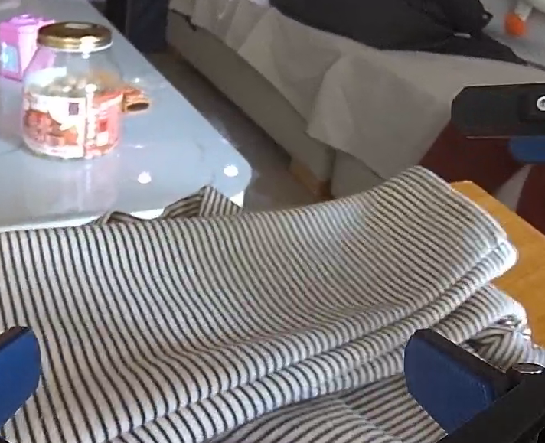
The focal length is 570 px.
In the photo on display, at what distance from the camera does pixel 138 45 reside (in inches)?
89.95

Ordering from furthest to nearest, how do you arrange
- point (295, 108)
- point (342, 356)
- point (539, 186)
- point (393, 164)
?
1. point (295, 108)
2. point (393, 164)
3. point (539, 186)
4. point (342, 356)

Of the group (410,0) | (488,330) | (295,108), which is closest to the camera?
(488,330)

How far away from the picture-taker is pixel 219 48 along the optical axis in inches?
71.76

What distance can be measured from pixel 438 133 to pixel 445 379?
0.904m

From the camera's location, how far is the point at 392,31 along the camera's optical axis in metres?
1.261

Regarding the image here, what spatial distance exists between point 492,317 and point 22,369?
198mm

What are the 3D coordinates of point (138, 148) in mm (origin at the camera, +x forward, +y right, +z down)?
(673, -161, -87)

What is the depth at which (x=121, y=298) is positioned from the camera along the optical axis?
0.208 m

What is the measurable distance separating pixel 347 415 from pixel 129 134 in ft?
1.871

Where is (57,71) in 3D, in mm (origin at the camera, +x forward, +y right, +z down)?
(577, -232, -163)

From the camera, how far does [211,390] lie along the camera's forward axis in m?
0.180

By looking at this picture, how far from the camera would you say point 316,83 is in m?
1.329

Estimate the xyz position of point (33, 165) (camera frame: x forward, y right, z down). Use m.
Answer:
(0.596, -0.265, -0.061)

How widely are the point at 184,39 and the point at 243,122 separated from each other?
56.8cm

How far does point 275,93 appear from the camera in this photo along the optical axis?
1543 mm

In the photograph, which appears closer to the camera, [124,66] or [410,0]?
[124,66]

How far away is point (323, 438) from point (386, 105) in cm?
100.4

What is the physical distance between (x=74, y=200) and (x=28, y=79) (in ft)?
0.509

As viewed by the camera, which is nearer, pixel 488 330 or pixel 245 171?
pixel 488 330

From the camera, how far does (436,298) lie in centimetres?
23.0

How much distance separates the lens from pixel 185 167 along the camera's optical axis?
0.653m
